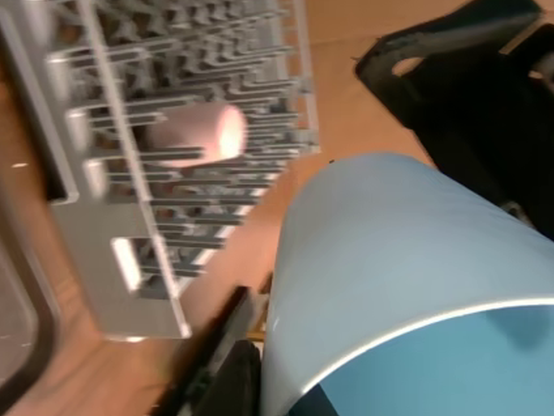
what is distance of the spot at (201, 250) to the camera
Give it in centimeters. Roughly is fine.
~53 centimeters
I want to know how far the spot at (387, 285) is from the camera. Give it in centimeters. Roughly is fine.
~7 centimeters
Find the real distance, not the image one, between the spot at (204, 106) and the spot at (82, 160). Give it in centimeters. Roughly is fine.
~15 centimeters
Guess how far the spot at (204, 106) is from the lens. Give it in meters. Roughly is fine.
~0.44 meters
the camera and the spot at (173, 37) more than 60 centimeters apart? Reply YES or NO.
NO
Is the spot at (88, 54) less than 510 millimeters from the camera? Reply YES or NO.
YES
